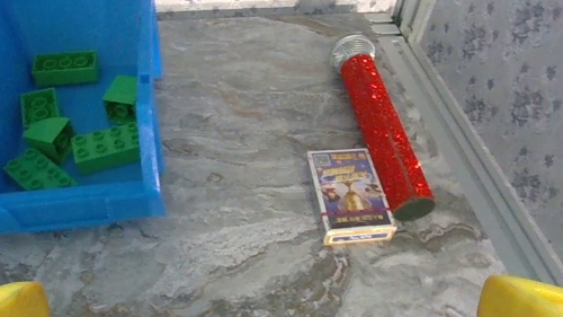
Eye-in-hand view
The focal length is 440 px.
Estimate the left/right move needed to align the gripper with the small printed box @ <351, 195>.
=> right 3.1in
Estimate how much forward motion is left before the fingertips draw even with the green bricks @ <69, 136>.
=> 12.0in
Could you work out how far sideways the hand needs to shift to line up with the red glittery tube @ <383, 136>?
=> right 4.5in
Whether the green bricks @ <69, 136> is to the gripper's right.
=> no
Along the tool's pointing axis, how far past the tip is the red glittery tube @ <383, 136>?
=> 11.9in
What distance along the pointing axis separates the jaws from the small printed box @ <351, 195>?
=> 10.0in
